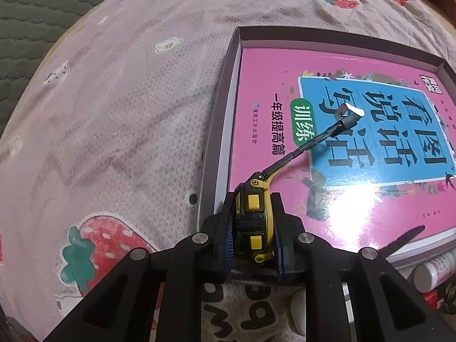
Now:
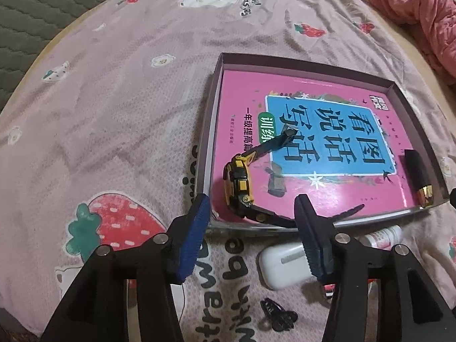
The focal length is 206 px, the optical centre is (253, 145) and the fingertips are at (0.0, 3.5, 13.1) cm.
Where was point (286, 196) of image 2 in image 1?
[332, 220]
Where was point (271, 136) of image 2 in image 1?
[310, 131]
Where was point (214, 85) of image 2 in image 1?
[229, 67]
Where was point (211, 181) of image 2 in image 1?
[226, 200]
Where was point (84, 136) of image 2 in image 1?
[77, 143]
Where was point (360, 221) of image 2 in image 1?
[422, 245]
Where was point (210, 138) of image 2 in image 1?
[224, 139]
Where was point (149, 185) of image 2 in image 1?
[148, 205]
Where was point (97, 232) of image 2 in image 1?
[91, 260]
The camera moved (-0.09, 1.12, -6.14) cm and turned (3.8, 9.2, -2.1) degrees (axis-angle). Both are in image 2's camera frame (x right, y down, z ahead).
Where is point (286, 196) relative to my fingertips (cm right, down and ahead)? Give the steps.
Match in image 1: (332, 220)
Lens distortion: too large to triangulate
Depth: about 18.9 cm
Right of the camera = (x - centre x) * depth / focal length = (286 - 253) * 18.9 / 206 = 3.0 cm
Down from the camera = (y - centre y) * depth / focal length = (196 - 145) * 18.9 / 206 = 4.7 cm
From the fingertips = (right, down, depth) - fingertips = (3.0, 4.7, 18.9) - (0.0, 3.5, 13.1) = (3.0, 1.2, 5.8) cm
If I closed now, would that point be between the fingertips? no
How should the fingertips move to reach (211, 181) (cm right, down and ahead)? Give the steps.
Match in image 1: (226, 200)
Lens distortion: small
Without the rotation = (226, 200) rotated by (-3.8, -9.2, 2.1) degrees = (188, 216)
Parallax in y = 216 - 181 = 35 px
Pixels from centre = 216 - 145 = 71 px
Depth = (focal length * move down - pixels from centre * move ahead) / parallax = (206 * 1.12 - 71 * (-6.14)) / 35 = (230.72 - (-435.94)) / 35 = 666.66 / 35 = 19.0 cm
Right of the camera: about -4.1 cm
Down from the camera: about 3.4 cm
From the fingertips = (right, down, depth) - fingertips = (-4.1, 3.4, 19.0) - (0.0, 3.5, 13.1) = (-4.1, -0.1, 5.9) cm
If I closed now, would that point be between the fingertips? no
